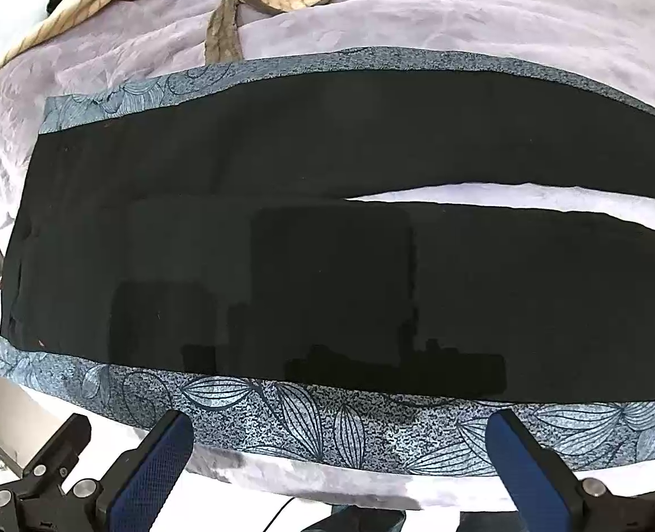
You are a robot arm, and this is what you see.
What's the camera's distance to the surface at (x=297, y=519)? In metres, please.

Approximately 0.723 metres.

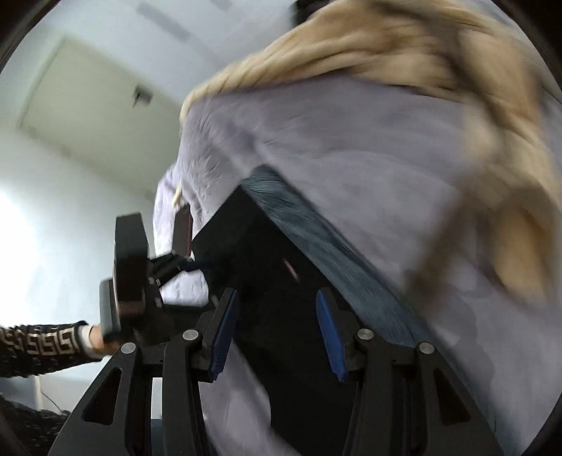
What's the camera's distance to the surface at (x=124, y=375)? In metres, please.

Approximately 0.049 metres.

